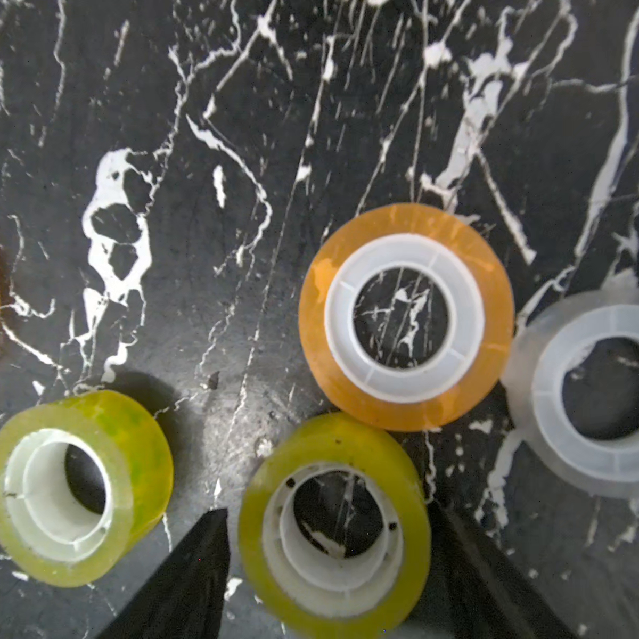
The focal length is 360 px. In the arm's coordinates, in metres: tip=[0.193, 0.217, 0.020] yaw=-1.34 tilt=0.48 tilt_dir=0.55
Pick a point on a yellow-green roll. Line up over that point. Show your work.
Yellow-green roll: pixel (333, 440)
Where the gripper would land: (343, 510)
Offset right in the image ≈ 0.000 m
Offset up in the image ≈ 0.025 m
Image right, in the arm's axes = (cos(yaw), sin(yaw)) = (cos(-1.34), sin(-1.34)) = (0.229, -0.973)
Image up, in the arm's axes = (-sin(yaw), cos(yaw)) = (0.973, 0.229)
Move = offset right * image right + offset up * image up = 0.000 * (0.229, -0.973) + 0.025 * (0.973, 0.229) = (0.024, 0.006) m
New position = tip + move = (0.193, 0.217) + (0.024, 0.006) = (0.217, 0.223) m
Length of the move = sqrt(0.024^2 + 0.006^2) = 0.025 m
Lined up to begin with (within 0.02 m)? 0.025 >= 0.02, so no
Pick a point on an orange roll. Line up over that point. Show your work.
Orange roll: pixel (405, 220)
Where the gripper would land: (343, 510)
Offset right in the image ≈ 0.016 m
Offset up in the image ≈ 0.075 m
Image right, in the arm's axes = (cos(yaw), sin(yaw)) = (cos(-1.34), sin(-1.34)) = (0.229, -0.973)
Image up, in the arm's axes = (-sin(yaw), cos(yaw)) = (0.973, 0.229)
Move = offset right * image right + offset up * image up = 0.016 * (0.229, -0.973) + 0.075 * (0.973, 0.229) = (0.077, 0.002) m
New position = tip + move = (0.193, 0.217) + (0.077, 0.002) = (0.270, 0.219) m
Length of the move = sqrt(0.077^2 + 0.002^2) = 0.077 m
Lined up to begin with (within 0.02 m)? 0.077 >= 0.02, so no
